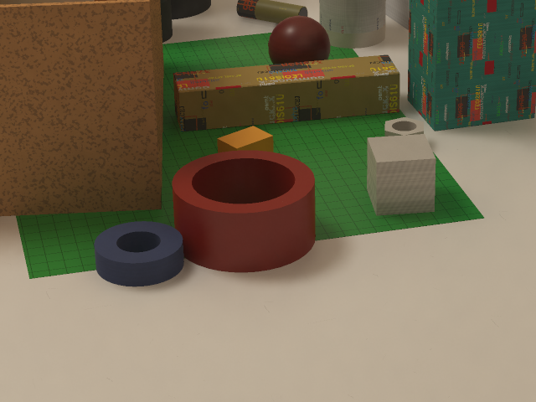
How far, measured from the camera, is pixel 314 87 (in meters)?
1.398

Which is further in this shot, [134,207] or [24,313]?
[134,207]

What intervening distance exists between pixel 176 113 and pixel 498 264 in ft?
1.207

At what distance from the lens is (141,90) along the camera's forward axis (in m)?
1.222

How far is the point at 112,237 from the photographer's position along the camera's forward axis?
3.898 ft

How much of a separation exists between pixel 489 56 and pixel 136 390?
48.6 cm

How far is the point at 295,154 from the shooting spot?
1.351 metres

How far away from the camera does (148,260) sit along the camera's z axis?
115.5 cm

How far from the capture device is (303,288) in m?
1.154

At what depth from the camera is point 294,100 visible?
4.594 ft

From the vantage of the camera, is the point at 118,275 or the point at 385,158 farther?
the point at 385,158

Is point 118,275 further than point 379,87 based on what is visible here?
No

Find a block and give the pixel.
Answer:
(400, 174)

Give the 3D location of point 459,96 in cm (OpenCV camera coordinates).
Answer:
(16.1, -8.8, 137.7)

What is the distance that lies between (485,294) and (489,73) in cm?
29.2

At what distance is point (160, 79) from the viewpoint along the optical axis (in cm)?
139.7

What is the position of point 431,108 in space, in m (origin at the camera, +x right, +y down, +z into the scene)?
(0.138, -0.078, 1.384)

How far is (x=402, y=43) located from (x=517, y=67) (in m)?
0.211
